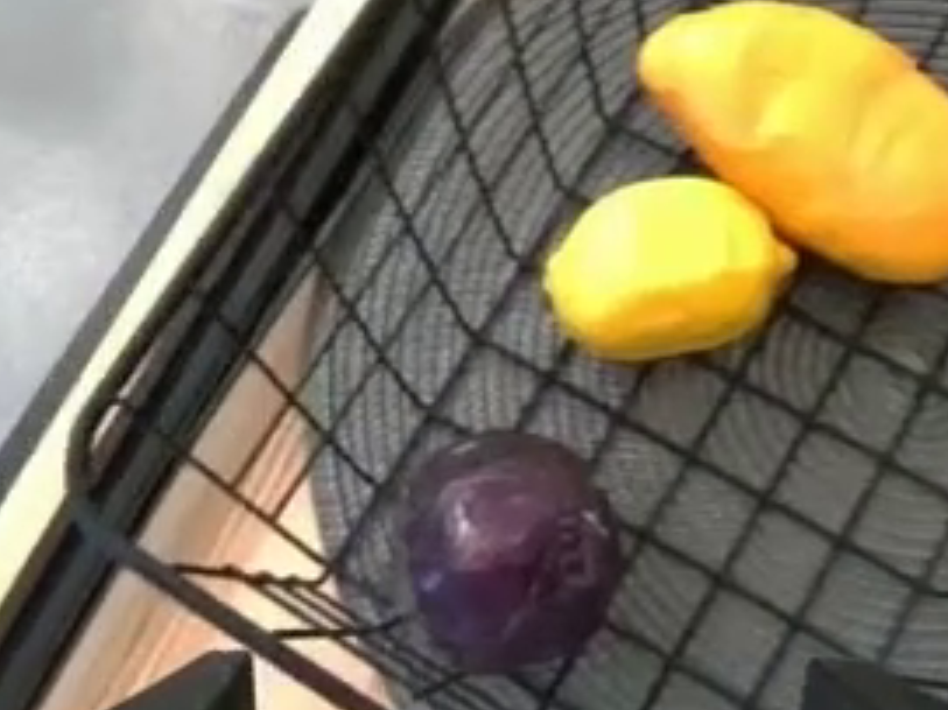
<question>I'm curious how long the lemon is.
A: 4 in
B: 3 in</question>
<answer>B</answer>
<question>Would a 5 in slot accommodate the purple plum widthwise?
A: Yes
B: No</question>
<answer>A</answer>
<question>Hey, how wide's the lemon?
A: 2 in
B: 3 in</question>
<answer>A</answer>
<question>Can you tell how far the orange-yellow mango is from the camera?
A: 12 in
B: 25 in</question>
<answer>A</answer>
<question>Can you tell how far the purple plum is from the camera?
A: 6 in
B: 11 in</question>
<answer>B</answer>
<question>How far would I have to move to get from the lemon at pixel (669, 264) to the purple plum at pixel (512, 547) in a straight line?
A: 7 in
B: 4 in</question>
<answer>B</answer>
